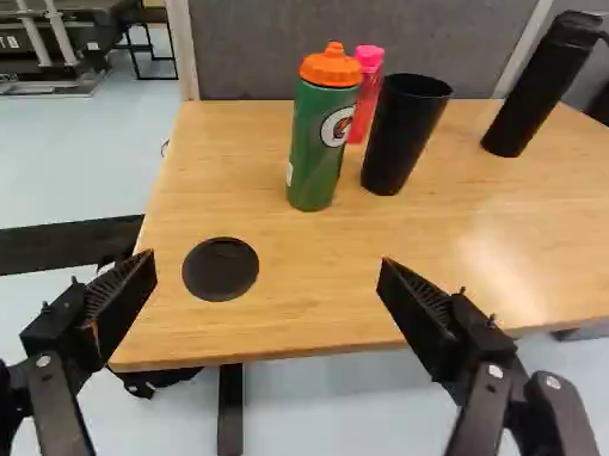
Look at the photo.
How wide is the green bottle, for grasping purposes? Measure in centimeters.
6.6
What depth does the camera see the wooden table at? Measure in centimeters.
30.4
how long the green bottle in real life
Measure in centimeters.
21.7
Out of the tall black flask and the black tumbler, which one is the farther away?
tall black flask
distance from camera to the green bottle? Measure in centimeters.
36.1
